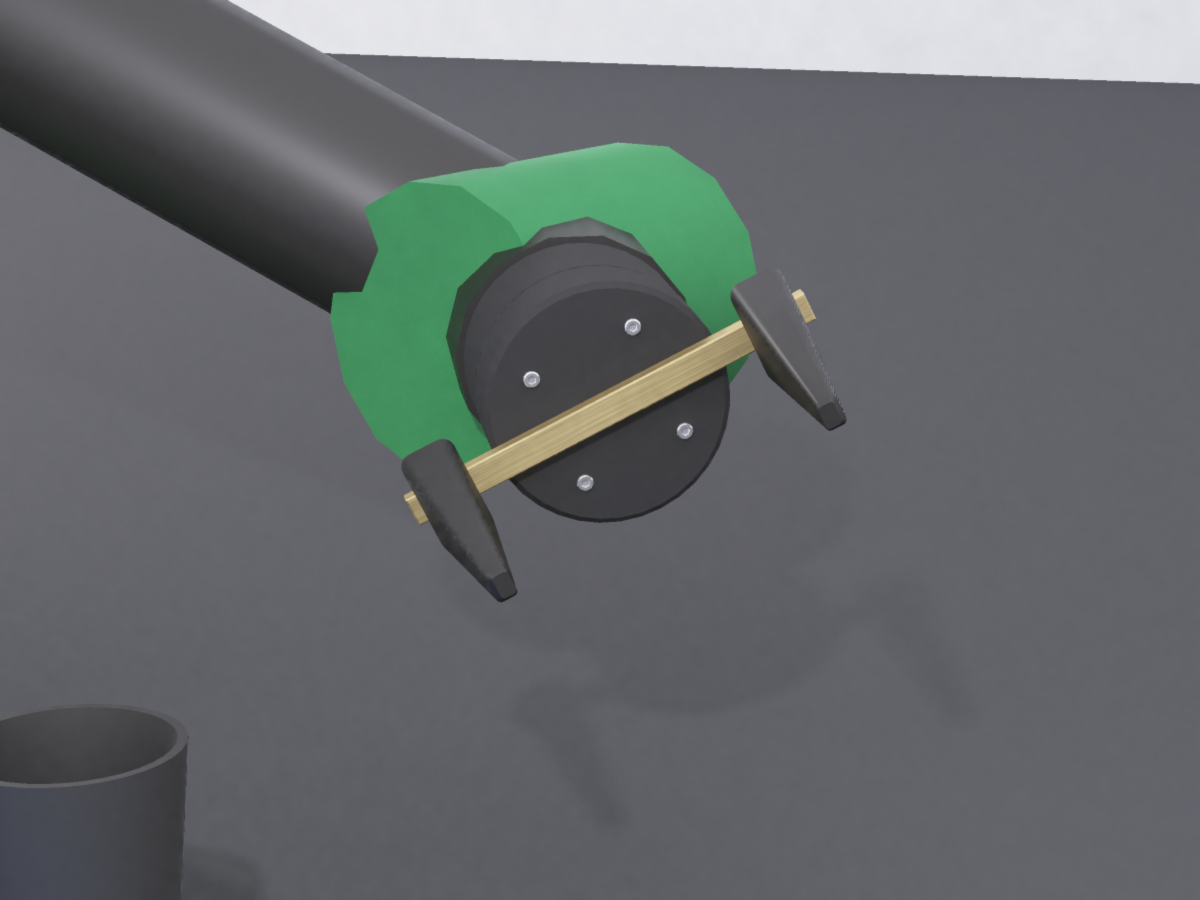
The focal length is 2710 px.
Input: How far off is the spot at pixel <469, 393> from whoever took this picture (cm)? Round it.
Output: 87 centimetres
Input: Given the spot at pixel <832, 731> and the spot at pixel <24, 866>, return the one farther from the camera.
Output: The spot at pixel <832, 731>
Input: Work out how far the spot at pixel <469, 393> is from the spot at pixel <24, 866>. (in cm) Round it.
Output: 22 centimetres
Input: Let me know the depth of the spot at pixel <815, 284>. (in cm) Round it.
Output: 200 centimetres
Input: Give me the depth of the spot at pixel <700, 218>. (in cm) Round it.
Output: 94 centimetres
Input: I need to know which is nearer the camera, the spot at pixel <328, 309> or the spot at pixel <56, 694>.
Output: The spot at pixel <328, 309>
